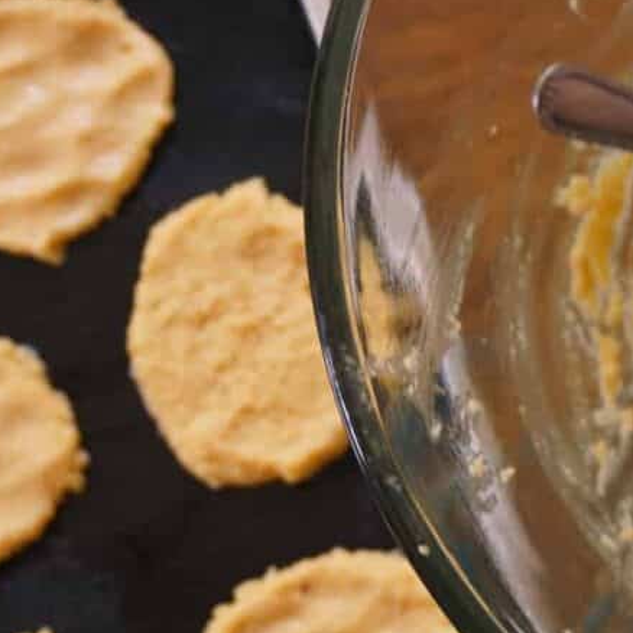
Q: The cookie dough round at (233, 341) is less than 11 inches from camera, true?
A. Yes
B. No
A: B
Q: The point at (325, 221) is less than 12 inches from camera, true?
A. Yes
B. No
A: B
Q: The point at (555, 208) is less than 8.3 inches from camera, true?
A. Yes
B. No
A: B
